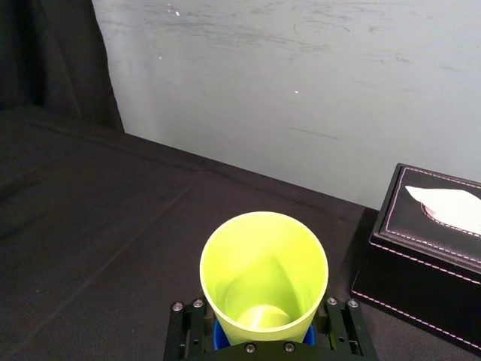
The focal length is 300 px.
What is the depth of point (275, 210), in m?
0.413
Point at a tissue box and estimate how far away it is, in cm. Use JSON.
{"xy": [419, 272], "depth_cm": 24.2}
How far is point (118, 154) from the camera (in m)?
0.545
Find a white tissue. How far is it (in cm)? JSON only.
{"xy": [455, 207], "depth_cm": 26.1}
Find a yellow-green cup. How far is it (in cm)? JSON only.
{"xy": [264, 262], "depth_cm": 17.5}
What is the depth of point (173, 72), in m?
0.805
